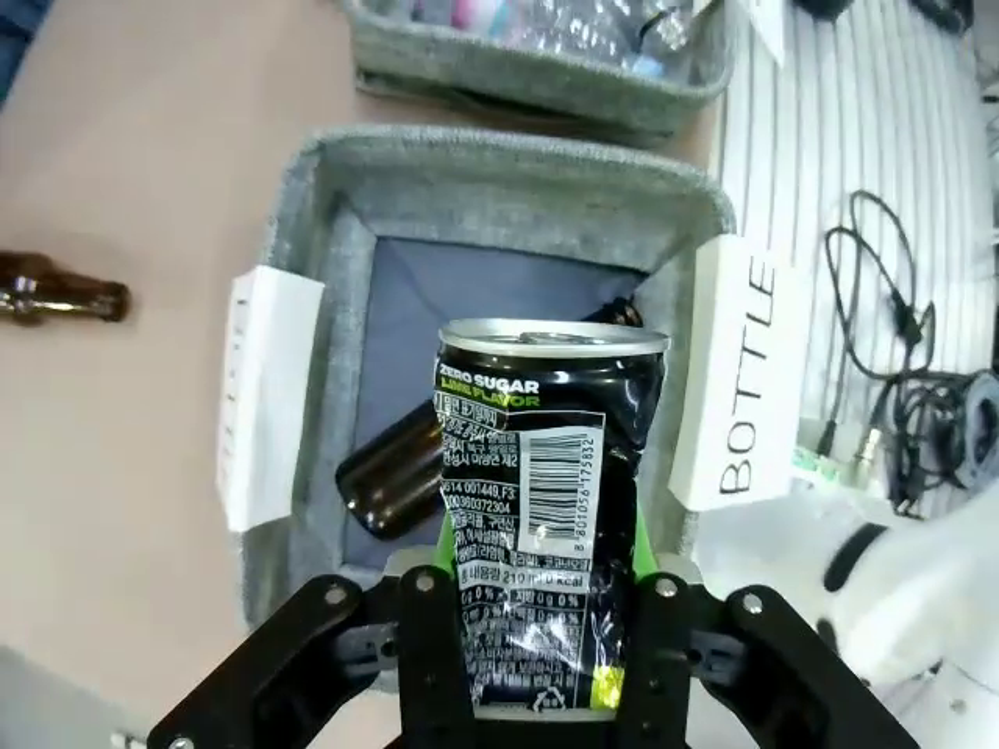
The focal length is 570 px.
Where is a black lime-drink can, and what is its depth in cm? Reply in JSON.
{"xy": [547, 404], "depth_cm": 10.4}
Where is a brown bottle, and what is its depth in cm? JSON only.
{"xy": [391, 479], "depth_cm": 29.8}
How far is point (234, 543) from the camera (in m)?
0.26
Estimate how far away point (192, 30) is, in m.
0.33
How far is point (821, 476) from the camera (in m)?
0.43
